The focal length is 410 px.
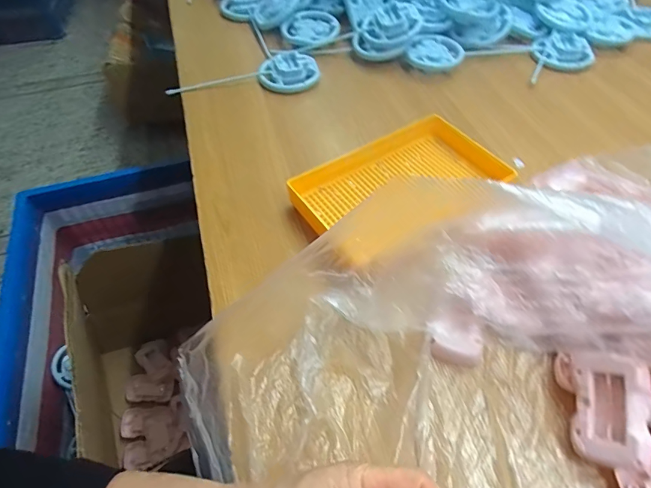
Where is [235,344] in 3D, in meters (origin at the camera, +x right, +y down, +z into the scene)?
(-0.079, 0.088, 0.361)

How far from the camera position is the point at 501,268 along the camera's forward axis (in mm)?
342

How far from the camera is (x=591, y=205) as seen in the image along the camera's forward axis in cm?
25.5

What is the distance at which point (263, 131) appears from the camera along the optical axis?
0.611 metres

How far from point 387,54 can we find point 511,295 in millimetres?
538

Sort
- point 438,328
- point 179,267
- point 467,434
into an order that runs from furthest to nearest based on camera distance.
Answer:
point 179,267 > point 438,328 > point 467,434

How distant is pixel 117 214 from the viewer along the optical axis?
1133 millimetres

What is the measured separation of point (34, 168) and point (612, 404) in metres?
2.097

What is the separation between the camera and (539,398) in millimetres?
375

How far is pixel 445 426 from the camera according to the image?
1.174ft

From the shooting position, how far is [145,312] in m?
0.883

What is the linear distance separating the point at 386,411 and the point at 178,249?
0.586m

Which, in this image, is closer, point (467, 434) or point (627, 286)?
point (627, 286)

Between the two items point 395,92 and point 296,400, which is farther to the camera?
point 395,92

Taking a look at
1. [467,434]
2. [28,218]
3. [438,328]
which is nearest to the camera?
[467,434]

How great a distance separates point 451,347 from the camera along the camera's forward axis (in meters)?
0.387

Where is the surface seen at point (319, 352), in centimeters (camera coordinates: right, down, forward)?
(-0.6, 10.3, 38.9)

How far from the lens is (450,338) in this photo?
38.8 centimetres

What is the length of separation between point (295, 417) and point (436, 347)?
14.7 cm

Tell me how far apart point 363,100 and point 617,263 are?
474mm

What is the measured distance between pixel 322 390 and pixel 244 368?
0.074 metres

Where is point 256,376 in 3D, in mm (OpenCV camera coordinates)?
(-62, 119, 369)

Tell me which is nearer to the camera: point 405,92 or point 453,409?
point 453,409
